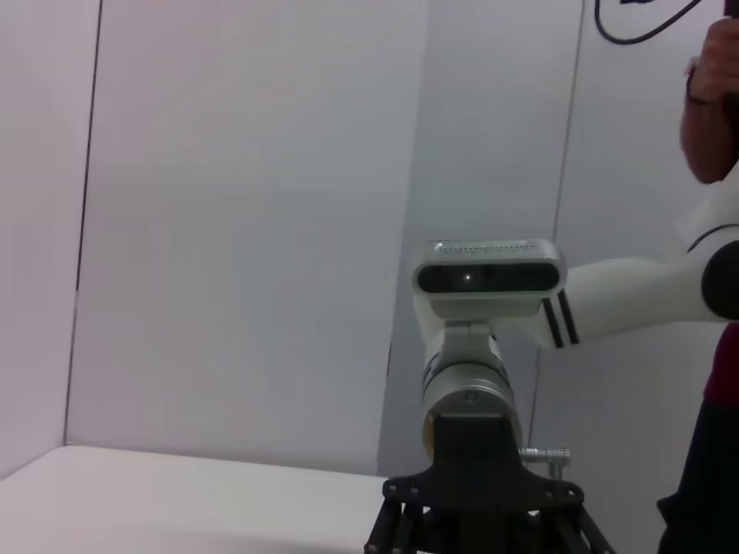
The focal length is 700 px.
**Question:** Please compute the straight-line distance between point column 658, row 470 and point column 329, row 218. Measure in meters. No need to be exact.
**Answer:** 0.97m

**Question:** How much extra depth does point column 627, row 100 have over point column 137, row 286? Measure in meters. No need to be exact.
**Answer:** 0.57m

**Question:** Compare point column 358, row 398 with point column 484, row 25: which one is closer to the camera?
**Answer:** point column 358, row 398

